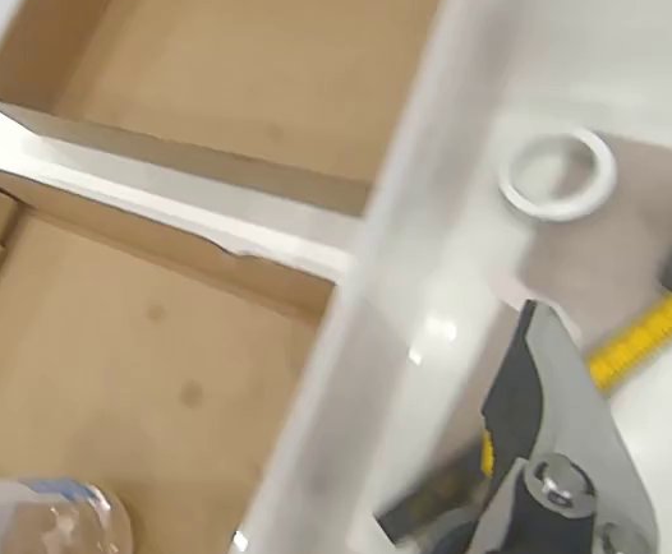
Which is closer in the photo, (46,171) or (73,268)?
(73,268)

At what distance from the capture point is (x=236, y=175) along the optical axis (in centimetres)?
34.2

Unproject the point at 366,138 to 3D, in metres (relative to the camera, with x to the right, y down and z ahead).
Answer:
(0.017, -0.079, 0.358)

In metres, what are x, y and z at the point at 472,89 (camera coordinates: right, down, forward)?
(0.063, -0.088, 0.304)

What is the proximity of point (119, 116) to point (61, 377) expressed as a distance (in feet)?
0.624

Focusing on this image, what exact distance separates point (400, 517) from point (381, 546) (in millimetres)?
18

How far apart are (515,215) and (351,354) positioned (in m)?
0.128

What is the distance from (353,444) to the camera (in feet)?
0.931

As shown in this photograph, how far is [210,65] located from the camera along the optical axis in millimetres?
410

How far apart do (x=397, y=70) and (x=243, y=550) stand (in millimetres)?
275

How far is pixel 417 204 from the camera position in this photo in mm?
270

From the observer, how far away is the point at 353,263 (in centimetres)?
23.3

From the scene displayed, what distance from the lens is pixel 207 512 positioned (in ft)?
1.025

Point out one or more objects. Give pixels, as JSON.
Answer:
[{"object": "clear bin", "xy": [376, 235]}]

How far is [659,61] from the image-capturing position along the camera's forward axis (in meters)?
0.298

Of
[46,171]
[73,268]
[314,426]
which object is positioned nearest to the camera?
[314,426]

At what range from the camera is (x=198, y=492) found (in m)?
0.318

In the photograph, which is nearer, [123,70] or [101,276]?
[101,276]
